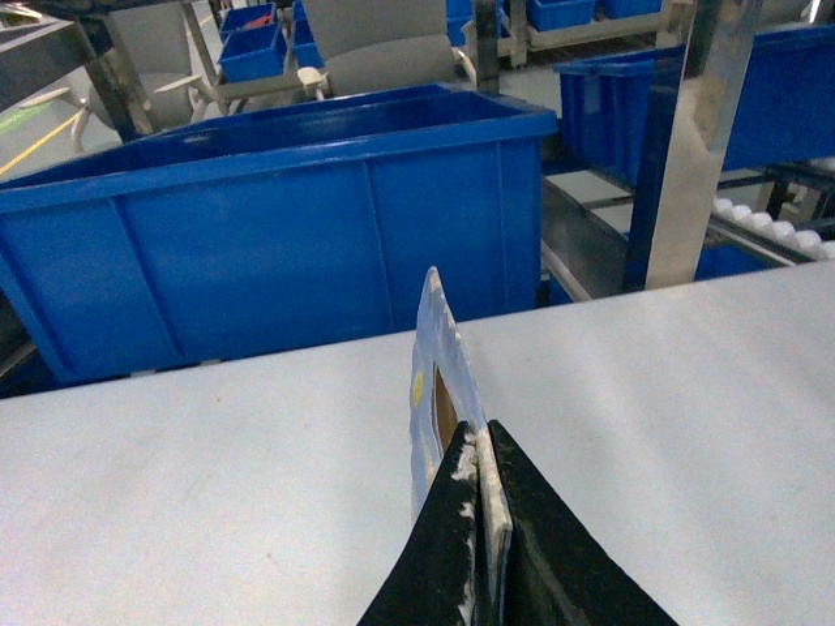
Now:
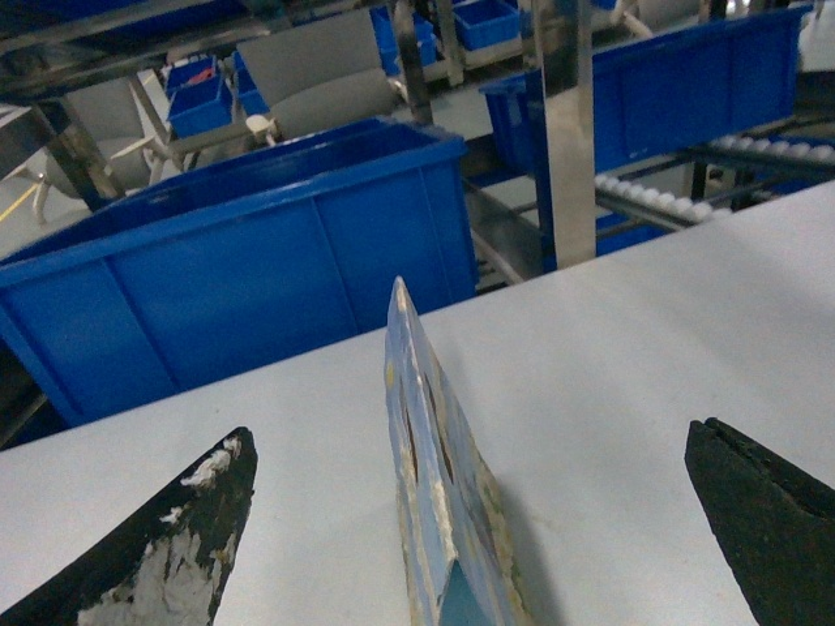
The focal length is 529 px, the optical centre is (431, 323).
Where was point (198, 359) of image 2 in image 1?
[208, 328]
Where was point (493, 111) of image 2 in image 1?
[566, 94]
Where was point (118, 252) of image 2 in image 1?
[130, 192]
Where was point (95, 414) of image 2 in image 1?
[86, 371]
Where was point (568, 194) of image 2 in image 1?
[678, 200]
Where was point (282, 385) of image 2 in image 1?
[299, 378]
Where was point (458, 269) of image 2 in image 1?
[520, 268]
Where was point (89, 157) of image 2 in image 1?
[129, 87]
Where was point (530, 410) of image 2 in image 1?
[604, 466]
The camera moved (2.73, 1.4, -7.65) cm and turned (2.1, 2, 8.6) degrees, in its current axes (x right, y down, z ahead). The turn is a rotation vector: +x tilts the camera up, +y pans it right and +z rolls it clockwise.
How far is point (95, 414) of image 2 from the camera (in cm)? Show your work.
Same point in image 1: (86, 371)
Lens distortion: small
Corrected for the turn = (86, 371) rotated by (-2.1, -2, -8.6) degrees = (70, 446)
Disparity in y = 446 - 414 = 32 px
Pixels from centre = 446 - 323 = 123 px
Depth = (focal length × move down - pixels from centre × move ahead) / disparity = (529 × 1.4 - 123 × (-7.65)) / 32 = (740.6 - (-940.95)) / 32 = 1681.55 / 32 = 52.5 cm
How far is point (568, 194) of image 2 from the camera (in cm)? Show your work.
Same point in image 1: (678, 200)
Lens distortion: small
Corrected for the turn = (678, 200) rotated by (-2.1, -2, -8.6) degrees = (635, 189)
Disparity in x = 635 - 568 = 67 px
Pixels from centre = 635 - 431 = 204 px
Depth = (focal length × move right - pixels from centre × move ahead) / disparity = (529 × 2.73 - 204 × (-7.65)) / 67 = (1444.17 - (-1560.6)) / 67 = 3004.77 / 67 = 44.8 cm
